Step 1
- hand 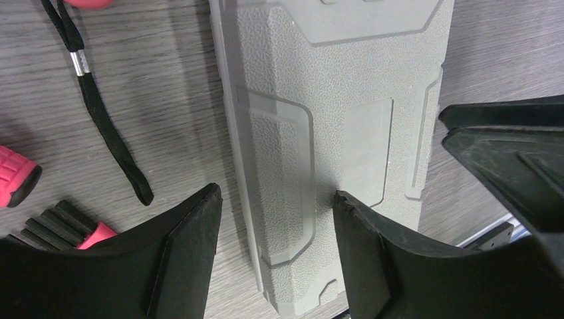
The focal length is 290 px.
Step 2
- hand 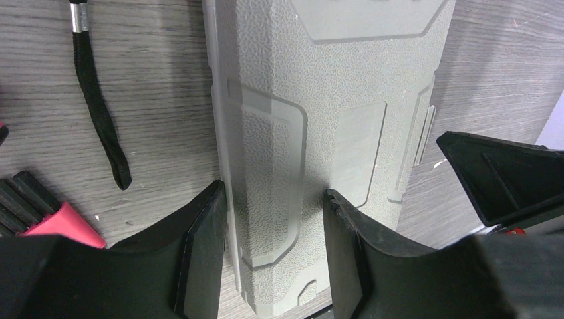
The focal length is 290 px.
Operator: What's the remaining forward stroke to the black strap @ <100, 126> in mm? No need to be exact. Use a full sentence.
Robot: Along the tool axis, the black strap @ <100, 126> sits beyond the tool tip by 5 millimetres.
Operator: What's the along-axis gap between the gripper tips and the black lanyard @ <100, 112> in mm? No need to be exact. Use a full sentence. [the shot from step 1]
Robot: Measured along the approach axis, the fingertips are short of the black lanyard @ <100, 112> by 15 millimetres.
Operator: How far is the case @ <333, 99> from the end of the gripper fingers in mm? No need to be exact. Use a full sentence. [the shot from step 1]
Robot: From the fingertips, the distance to the case @ <333, 99> comes to 56 millimetres.
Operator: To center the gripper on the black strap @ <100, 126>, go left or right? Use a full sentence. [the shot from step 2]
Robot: The black strap @ <100, 126> lies to the gripper's left.
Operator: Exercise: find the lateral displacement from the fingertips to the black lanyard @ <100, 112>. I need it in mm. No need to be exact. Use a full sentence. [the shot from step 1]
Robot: The sideways correction needed to align the end effector with the black lanyard @ <100, 112> is 77 millimetres left.
